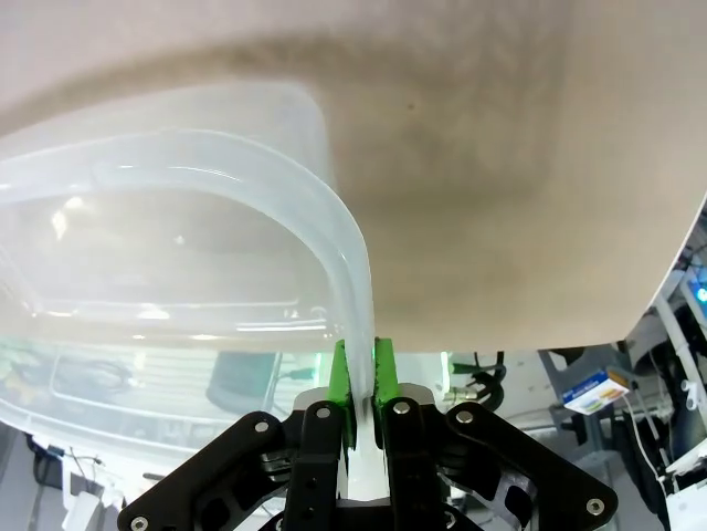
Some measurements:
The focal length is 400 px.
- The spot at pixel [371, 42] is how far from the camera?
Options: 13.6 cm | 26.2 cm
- 13.6 cm
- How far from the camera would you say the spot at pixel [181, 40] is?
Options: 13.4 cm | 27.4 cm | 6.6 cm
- 13.4 cm
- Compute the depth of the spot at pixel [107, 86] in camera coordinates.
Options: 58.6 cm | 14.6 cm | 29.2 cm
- 14.6 cm
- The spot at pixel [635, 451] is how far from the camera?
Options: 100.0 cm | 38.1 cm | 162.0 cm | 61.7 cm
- 162.0 cm
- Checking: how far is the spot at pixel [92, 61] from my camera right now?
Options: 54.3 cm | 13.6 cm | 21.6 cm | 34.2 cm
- 13.6 cm
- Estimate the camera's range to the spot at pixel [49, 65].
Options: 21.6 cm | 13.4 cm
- 13.4 cm
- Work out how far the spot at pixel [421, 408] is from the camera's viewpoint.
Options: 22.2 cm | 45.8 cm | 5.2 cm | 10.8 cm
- 10.8 cm
